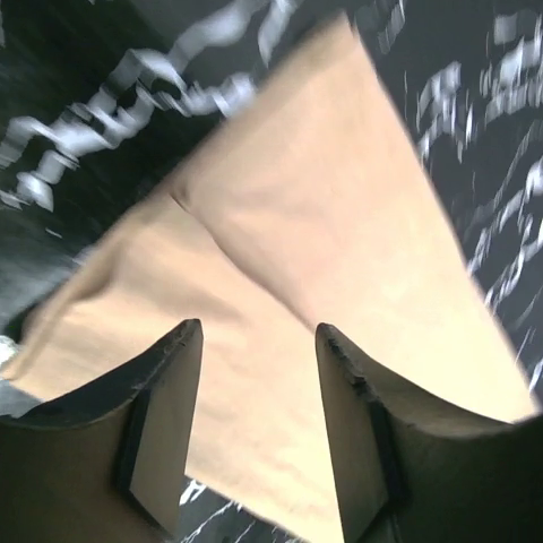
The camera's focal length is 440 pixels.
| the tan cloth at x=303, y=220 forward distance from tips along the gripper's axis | 89 mm |
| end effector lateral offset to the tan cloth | right by 22 mm |
